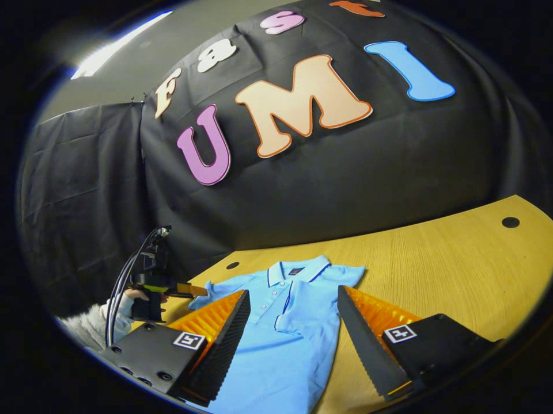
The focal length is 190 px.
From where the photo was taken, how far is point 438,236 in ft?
0.979

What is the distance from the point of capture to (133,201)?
30.69 inches

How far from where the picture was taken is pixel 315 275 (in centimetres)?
37.3

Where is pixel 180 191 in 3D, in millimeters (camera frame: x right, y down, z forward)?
(-444, -81, 766)

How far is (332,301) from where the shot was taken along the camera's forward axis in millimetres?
256

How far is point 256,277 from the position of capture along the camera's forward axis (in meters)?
0.452

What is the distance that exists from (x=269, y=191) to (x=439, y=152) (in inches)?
20.54

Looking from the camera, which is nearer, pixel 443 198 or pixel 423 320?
pixel 423 320

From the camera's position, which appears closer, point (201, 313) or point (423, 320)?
point (423, 320)

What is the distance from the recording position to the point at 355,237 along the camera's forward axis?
49.6 centimetres

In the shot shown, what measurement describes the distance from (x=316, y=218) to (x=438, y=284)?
40.0cm

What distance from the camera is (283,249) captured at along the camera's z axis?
0.620 metres

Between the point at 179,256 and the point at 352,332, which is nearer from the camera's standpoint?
the point at 352,332

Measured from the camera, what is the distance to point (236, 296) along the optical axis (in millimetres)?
128

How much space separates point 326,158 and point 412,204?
0.920ft

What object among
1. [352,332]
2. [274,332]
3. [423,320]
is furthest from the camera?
[274,332]

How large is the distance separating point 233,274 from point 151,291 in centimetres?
30.1

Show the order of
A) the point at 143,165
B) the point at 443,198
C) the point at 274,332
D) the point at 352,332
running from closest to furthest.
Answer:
1. the point at 352,332
2. the point at 274,332
3. the point at 443,198
4. the point at 143,165

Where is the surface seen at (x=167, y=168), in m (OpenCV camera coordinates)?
(-0.534, -0.212, 0.770)

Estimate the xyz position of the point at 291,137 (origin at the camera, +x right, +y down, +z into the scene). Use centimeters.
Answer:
(3.9, -22.7, 49.8)

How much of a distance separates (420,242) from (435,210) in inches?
5.77

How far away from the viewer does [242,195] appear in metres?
0.630

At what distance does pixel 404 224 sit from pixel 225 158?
61.9 centimetres
